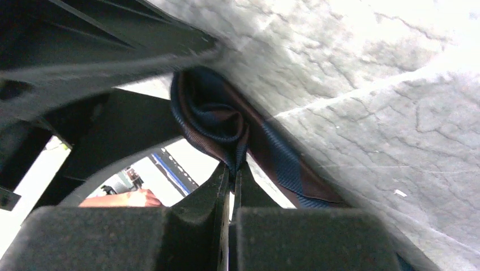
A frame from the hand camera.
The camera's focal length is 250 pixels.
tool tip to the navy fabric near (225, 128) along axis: 11 millimetres
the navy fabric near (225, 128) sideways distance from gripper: 5 millimetres left
